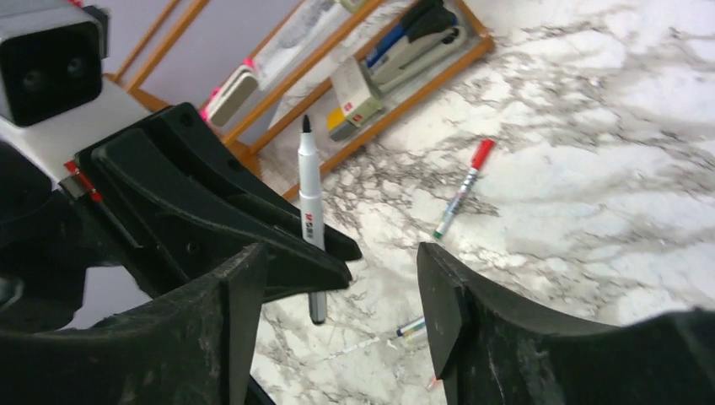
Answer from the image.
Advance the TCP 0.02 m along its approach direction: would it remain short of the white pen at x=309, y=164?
yes
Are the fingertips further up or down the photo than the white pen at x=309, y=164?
down
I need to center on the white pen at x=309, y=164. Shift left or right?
left
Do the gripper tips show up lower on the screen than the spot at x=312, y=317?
no
